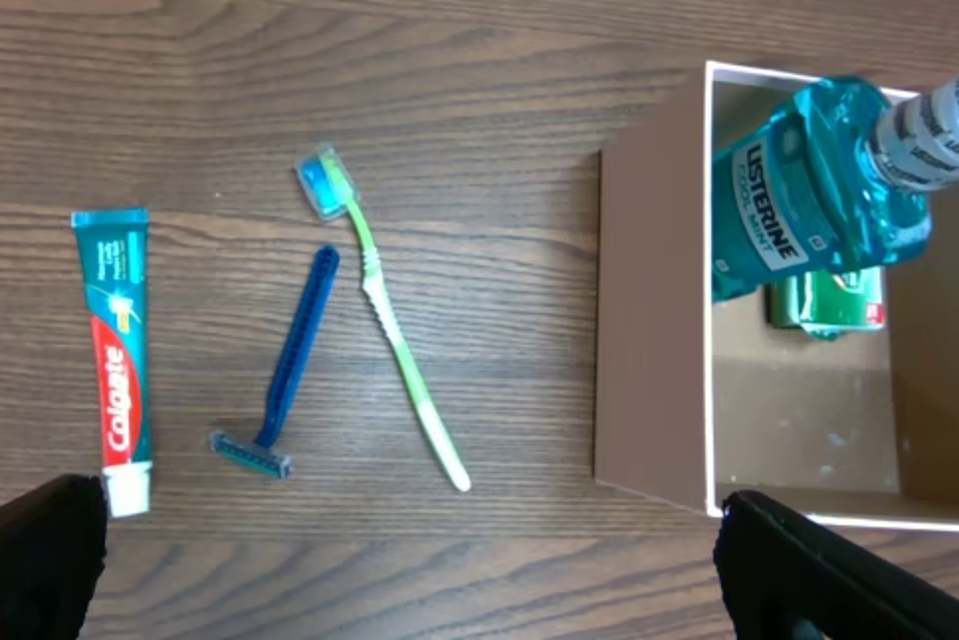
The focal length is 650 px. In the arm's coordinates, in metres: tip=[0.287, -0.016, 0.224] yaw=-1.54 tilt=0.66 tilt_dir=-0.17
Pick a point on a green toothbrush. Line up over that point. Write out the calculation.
Green toothbrush: pixel (319, 171)
Going straight down, the gripper lands at: (333, 437)
Gap right in the picture: about -0.011 m
Gap up in the picture: about 0.133 m
Picture right, in the arm's axes = (cos(yaw), sin(yaw)) = (cos(-1.54), sin(-1.54)) = (0.031, -1.000)
Picture up, in the arm's axes = (-sin(yaw), cos(yaw)) = (1.000, 0.031)
Move = gap right * picture right + gap up * picture up = -0.011 * (0.031, -1.000) + 0.133 * (1.000, 0.031) = (0.133, 0.015) m
Target = tip + move = (0.287, -0.016) + (0.133, 0.015) = (0.420, -0.001) m
Distance to move = sqrt(0.133^2 + 0.015^2) = 0.134 m
Lined up before the move (within 0.02 m)? 0.134 >= 0.02, so no
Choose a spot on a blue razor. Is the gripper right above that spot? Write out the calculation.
Blue razor: pixel (254, 452)
Going straight down, the gripper lands at: (333, 437)
Gap right in the picture: about -0.037 m
Gap up in the picture: about -0.007 m
Picture right, in the arm's axes = (cos(yaw), sin(yaw)) = (cos(-1.54), sin(-1.54)) = (0.031, -1.000)
Picture up, in the arm's axes = (-sin(yaw), cos(yaw)) = (1.000, 0.031)
Move = gap right * picture right + gap up * picture up = -0.037 * (0.031, -1.000) + (-0.007) * (1.000, 0.031) = (-0.008, 0.037) m
Target = tip + move = (0.287, -0.016) + (-0.008, 0.037) = (0.279, 0.021) m
Distance to move = sqrt((-0.008)^2 + 0.037^2) = 0.038 m
Lined up (within 0.02 m)? 0.038 >= 0.02, so no
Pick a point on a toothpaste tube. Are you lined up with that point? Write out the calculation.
Toothpaste tube: pixel (109, 230)
Going straight down, the gripper lands at: (333, 437)
Gap right in the picture: about -0.112 m
Gap up in the picture: about 0.098 m
Picture right, in the arm's axes = (cos(yaw), sin(yaw)) = (cos(-1.54), sin(-1.54)) = (0.031, -1.000)
Picture up, in the arm's axes = (-sin(yaw), cos(yaw)) = (1.000, 0.031)
Move = gap right * picture right + gap up * picture up = -0.112 * (0.031, -1.000) + 0.098 * (1.000, 0.031) = (0.095, 0.115) m
Target = tip + move = (0.287, -0.016) + (0.095, 0.115) = (0.382, 0.099) m
Distance to move = sqrt(0.095^2 + 0.115^2) = 0.149 m
Lined up (within 0.02 m)? 0.149 >= 0.02, so no
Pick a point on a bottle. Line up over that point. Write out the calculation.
Bottle: pixel (827, 181)
Going straight down, the gripper lands at: (333, 437)
Gap right in the picture: about 0.178 m
Gap up in the picture: about 0.101 m
Picture right, in the arm's axes = (cos(yaw), sin(yaw)) = (cos(-1.54), sin(-1.54)) = (0.031, -1.000)
Picture up, in the arm's axes = (-sin(yaw), cos(yaw)) = (1.000, 0.031)
Move = gap right * picture right + gap up * picture up = 0.178 * (0.031, -1.000) + 0.101 * (1.000, 0.031) = (0.107, -0.175) m
Target = tip + move = (0.287, -0.016) + (0.107, -0.175) = (0.394, -0.191) m
Distance to move = sqrt(0.107^2 + (-0.175)^2) = 0.205 m
Lined up before the move (within 0.02 m)? 0.205 >= 0.02, so no
